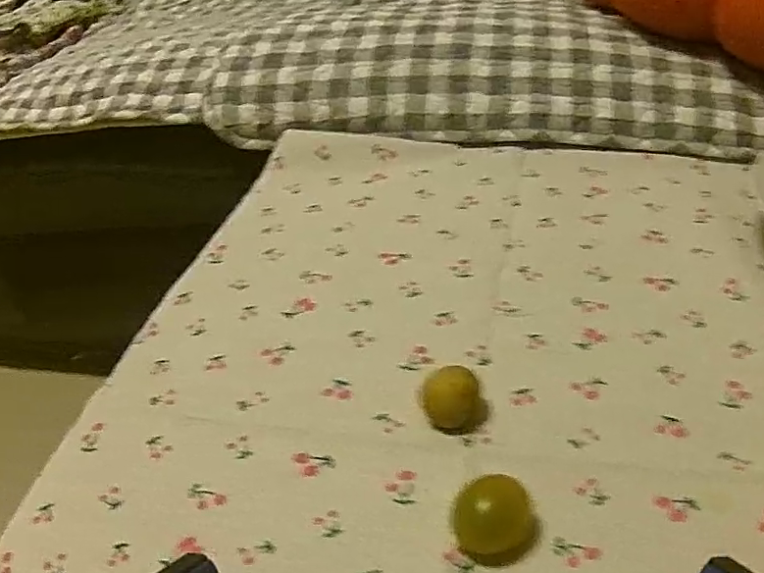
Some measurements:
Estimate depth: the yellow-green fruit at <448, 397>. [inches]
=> 12.2
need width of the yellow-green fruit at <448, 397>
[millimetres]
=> 26
